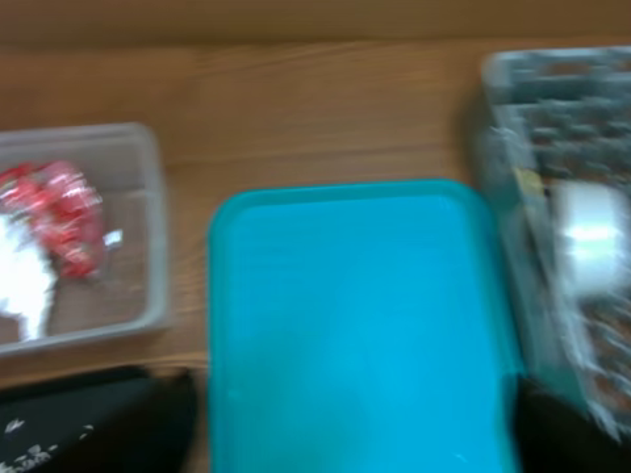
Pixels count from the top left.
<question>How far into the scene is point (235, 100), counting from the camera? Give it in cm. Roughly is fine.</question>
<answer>Somewhere near 53 cm.</answer>
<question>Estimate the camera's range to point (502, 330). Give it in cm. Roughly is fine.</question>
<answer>Somewhere near 43 cm.</answer>
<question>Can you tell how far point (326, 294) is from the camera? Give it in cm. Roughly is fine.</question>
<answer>Close to 45 cm.</answer>
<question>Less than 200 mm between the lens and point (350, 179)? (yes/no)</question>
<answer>no</answer>
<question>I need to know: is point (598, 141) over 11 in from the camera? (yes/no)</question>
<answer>yes</answer>
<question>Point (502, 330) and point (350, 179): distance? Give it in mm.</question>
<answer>Estimated: 237 mm.</answer>
